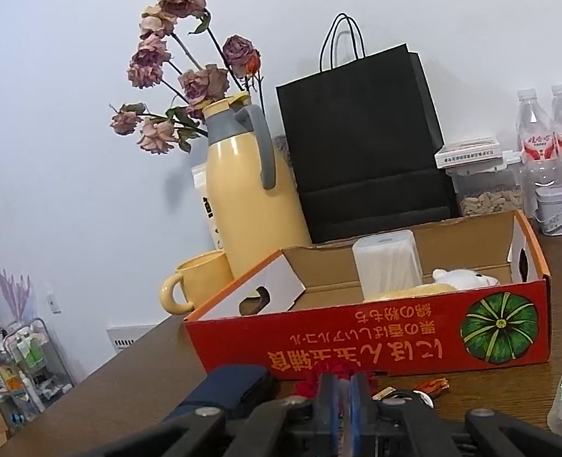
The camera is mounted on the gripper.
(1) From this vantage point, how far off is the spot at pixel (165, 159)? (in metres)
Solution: 1.009
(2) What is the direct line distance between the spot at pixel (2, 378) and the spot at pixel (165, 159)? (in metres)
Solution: 1.586
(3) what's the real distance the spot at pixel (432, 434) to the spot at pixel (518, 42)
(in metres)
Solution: 0.713
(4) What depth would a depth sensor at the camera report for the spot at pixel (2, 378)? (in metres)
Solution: 1.634
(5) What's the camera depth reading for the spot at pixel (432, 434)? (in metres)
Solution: 0.071
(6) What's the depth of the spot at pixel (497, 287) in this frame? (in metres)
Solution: 0.247
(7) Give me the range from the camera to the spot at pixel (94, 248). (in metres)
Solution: 1.268
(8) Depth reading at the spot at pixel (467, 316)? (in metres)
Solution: 0.261
